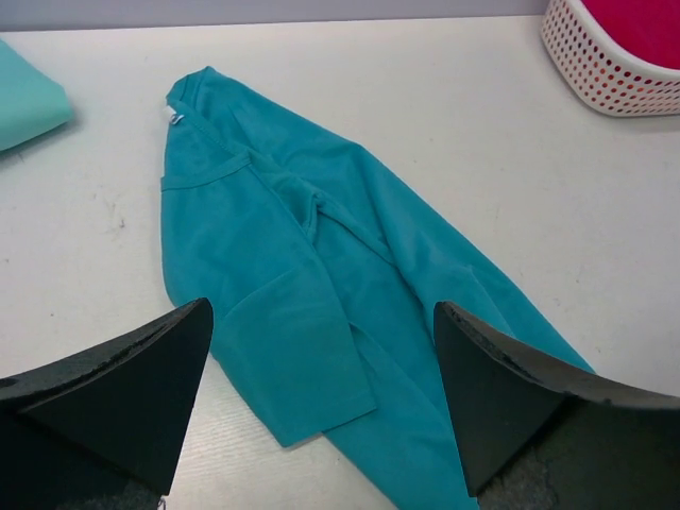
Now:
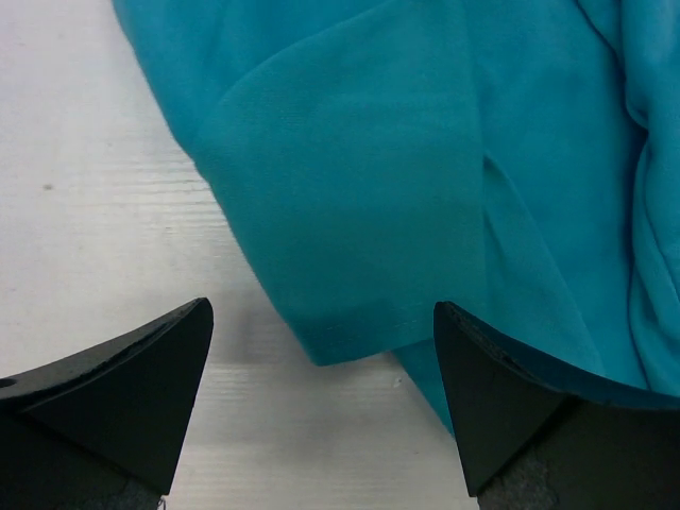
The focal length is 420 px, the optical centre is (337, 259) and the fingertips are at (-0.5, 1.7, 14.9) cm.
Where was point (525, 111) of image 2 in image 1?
[366, 301]
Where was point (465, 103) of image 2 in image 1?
[335, 302]
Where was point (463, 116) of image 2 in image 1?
[335, 309]
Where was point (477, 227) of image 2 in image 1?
[355, 357]
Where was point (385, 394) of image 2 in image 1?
[329, 469]
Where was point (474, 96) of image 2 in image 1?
[337, 299]
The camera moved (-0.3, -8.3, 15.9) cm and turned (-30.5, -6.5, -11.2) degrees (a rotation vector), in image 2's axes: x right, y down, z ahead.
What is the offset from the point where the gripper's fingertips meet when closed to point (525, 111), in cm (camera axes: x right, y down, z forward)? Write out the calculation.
Match in image 1: (366, 301)
Lens distortion: small
With the camera's turn undone = (366, 301) rotated by (30.5, 6.5, 11.2) degrees = (434, 76)
Shift in x = 434 - 525 = -91 px
Pixels from centre = 434 - 337 = 97 px
Depth = (focal length * move right - pixels from centre * move ahead) / shift = (420 * (-0.3) - 97 * 15.9) / (-91) = (-126 - 1542.3) / (-91) = -1668.3 / (-91) = 18.3 cm
Right of the camera = (x - centre x) * depth / focal length = (525 - 337) * 18.3 / 420 = 8.2 cm
Down from the camera = (y - centre y) * depth / focal length = (111 - 259) * 18.3 / 420 = -6.4 cm
Offset = (right, down, depth) - fingertips = (8.2, -6.4, 18.3) - (-0.5, 1.7, 14.9) = (8.7, -8.1, 3.4) cm
Between the fingers? no
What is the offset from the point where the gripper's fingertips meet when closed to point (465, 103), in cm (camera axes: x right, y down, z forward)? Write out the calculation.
Match in image 1: (335, 302)
Lens distortion: small
With the camera's turn undone = (335, 302) rotated by (30.5, 6.5, 11.2) degrees = (400, 71)
Shift in x = 400 - 465 = -65 px
Pixels from centre = 400 - 337 = 63 px
Depth = (focal length * move right - pixels from centre * move ahead) / shift = (420 * (-0.3) - 63 * 15.9) / (-65) = (-126 - 1001.7) / (-65) = -1127.7 / (-65) = 17.3 cm
Right of the camera = (x - centre x) * depth / focal length = (465 - 337) * 17.3 / 420 = 5.3 cm
Down from the camera = (y - centre y) * depth / focal length = (103 - 259) * 17.3 / 420 = -6.4 cm
Offset = (right, down, depth) - fingertips = (5.3, -6.4, 17.3) - (-0.5, 1.7, 14.9) = (5.8, -8.1, 2.4) cm
Between the fingers? no
